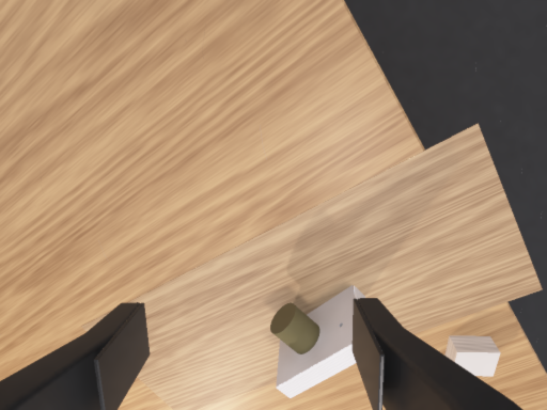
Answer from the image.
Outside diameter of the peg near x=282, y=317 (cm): 3.8
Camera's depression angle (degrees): 63
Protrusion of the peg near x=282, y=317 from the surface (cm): 3.9
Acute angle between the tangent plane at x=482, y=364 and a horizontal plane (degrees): 0
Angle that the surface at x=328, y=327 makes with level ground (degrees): 90
